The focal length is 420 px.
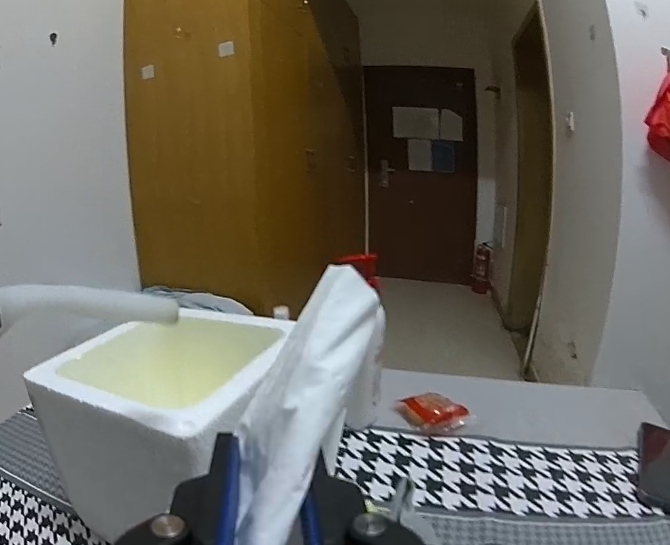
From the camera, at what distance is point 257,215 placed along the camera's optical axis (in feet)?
4.992

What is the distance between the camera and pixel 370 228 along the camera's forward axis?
4.009 m

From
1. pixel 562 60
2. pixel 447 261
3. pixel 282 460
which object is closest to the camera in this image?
pixel 282 460

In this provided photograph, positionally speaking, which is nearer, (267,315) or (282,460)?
(282,460)

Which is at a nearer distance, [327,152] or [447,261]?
[327,152]

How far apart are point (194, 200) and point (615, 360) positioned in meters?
1.679

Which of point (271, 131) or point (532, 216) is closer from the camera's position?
point (271, 131)

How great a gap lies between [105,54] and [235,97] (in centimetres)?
60.6

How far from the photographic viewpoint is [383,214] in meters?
3.954

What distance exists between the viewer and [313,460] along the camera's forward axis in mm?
90

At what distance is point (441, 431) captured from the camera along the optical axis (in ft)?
1.502

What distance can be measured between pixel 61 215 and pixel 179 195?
0.479 m

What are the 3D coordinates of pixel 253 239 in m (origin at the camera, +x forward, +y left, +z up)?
(1.544, 0.301, 0.126)

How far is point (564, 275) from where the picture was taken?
1.699 meters

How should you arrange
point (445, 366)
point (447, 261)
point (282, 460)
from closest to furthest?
point (282, 460) → point (445, 366) → point (447, 261)

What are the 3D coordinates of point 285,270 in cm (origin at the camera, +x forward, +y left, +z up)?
(184.7, 21.8, 0.8)

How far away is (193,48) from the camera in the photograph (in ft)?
4.597

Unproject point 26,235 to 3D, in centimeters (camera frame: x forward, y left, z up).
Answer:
(108.0, 98.0, 16.1)

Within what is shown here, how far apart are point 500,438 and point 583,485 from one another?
0.403 ft

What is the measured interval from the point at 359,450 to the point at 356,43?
148.72 inches

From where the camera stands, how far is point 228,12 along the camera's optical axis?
1.339m

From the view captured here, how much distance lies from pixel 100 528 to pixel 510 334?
2895mm

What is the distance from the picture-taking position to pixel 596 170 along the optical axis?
4.314 ft
